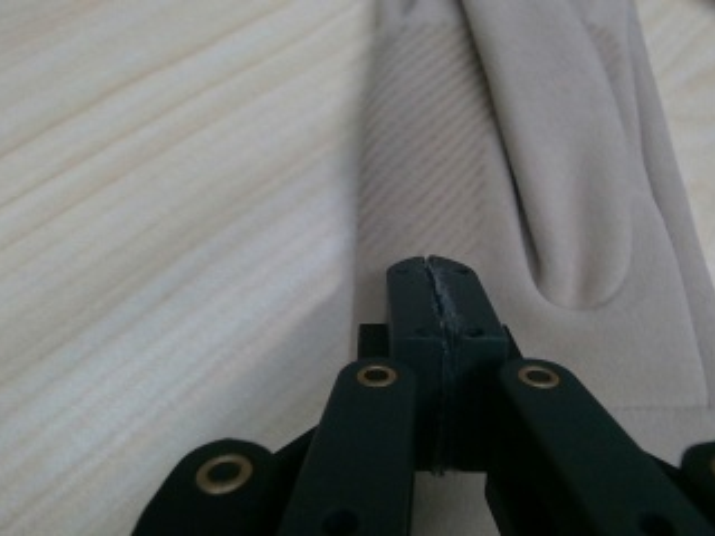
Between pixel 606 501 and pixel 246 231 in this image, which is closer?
pixel 606 501

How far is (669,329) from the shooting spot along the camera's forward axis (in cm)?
9.8

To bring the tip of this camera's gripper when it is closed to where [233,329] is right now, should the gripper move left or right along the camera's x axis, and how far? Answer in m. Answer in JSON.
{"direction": "left", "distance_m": 0.046}

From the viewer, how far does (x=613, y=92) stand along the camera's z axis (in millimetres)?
139

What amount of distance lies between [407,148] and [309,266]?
39 millimetres

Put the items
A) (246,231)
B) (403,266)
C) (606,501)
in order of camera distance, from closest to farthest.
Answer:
(606,501), (403,266), (246,231)

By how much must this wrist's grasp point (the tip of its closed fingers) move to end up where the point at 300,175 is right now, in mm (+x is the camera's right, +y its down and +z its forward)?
(-32, -32, 20)

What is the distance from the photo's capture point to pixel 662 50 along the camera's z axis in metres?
0.156

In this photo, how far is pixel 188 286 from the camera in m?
0.119

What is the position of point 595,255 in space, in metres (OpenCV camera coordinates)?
(0.055, -0.003, 0.108)

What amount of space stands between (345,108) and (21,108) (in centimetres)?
8.9

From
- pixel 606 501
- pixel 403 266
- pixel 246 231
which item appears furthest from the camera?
pixel 246 231

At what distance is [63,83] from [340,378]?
126 mm

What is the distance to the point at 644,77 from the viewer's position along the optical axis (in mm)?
149

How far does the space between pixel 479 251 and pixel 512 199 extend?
0.019 meters

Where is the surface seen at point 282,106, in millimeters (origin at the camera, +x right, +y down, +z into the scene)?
(-21, -47, 140)

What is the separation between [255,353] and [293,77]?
0.272 ft

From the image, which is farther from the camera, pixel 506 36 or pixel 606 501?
pixel 506 36

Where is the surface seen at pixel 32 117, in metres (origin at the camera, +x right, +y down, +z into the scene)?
(-0.089, -0.041, 0.136)

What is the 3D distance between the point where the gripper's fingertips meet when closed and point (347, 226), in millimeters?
30

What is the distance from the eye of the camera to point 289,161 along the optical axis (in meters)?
0.133

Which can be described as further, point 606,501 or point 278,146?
point 278,146

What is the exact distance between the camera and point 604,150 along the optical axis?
0.400 feet

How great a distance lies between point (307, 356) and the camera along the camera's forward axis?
11.4 cm

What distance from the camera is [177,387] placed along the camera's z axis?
0.362 feet

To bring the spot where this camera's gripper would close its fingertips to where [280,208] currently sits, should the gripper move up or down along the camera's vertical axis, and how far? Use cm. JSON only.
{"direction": "up", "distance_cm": 2.2}

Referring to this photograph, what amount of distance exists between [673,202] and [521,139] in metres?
0.050
